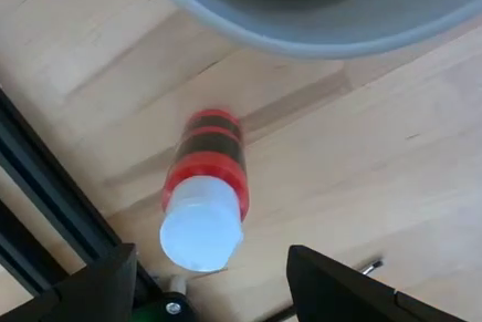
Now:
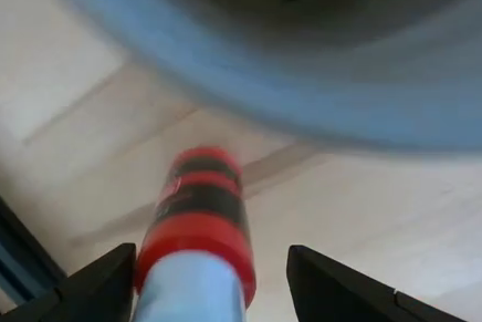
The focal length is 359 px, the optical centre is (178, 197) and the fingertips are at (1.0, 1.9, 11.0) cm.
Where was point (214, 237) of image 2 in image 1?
[221, 167]
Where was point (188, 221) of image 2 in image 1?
[201, 157]
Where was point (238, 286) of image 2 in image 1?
[236, 202]
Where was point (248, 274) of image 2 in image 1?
[244, 196]
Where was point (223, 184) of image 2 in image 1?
[227, 134]
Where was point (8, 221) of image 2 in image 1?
[51, 164]
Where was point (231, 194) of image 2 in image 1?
[233, 141]
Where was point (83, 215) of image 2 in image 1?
[113, 159]
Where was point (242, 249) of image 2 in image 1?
[241, 179]
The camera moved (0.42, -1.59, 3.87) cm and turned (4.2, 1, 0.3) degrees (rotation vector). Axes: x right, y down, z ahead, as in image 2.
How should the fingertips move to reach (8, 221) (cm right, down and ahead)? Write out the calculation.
Same point in image 1: (51, 164)
Lens distortion: small
Corrected for the turn = (51, 164) rotated by (-4.2, -1, -0.3) degrees = (44, 191)
Parallax in x = 44 − 8 = 36 px
Pixels from centre = 44 − 178 = -134 px
Depth = (focal length × move right − pixels from centre × move ahead) ÷ parallax = (359 × 0.42 − (-134) × 3.87) ÷ 36 = (150.78 − (-518.58)) ÷ 36 = 669.36 ÷ 36 = 18.6 cm
Right of the camera = (x − centre x) × depth ÷ focal length = (8 − 178) × 18.6 ÷ 359 = -8.8 cm
Down from the camera = (y − centre y) × depth ÷ focal length = (221 − 197) × 18.6 ÷ 359 = 1.2 cm
From the fingertips = (right, down, depth) − fingertips = (-8.8, 1.2, 18.6) − (1.0, 1.9, 11.0) = (-9.8, -0.7, 7.6) cm
Between the fingers? no
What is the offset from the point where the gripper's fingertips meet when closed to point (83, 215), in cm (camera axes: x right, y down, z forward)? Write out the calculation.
Same point in image 1: (113, 159)
Lens distortion: small
Corrected for the turn = (113, 159) rotated by (-4.2, -1, -0.3) degrees = (107, 186)
Parallax in y = 186 − 215 = -29 px
Pixels from centre = 186 − 197 = -11 px
Depth = (focal length × move down − pixels from centre × move ahead) ÷ parallax = (359 × (-1.59) − (-11) × 3.87) ÷ (-29) = (-570.81 − (-42.57)) ÷ (-29) = -528.24 ÷ (-29) = 18.2 cm
Right of the camera = (x − centre x) × depth ÷ focal length = (83 − 178) × 18.2 ÷ 359 = -4.8 cm
Down from the camera = (y − centre y) × depth ÷ focal length = (215 − 197) × 18.2 ÷ 359 = 0.9 cm
From the fingertips = (right, down, depth) − fingertips = (-4.8, 0.9, 18.2) − (1.0, 1.9, 11.0) = (-5.8, -1.0, 7.2) cm
Between the fingers? no
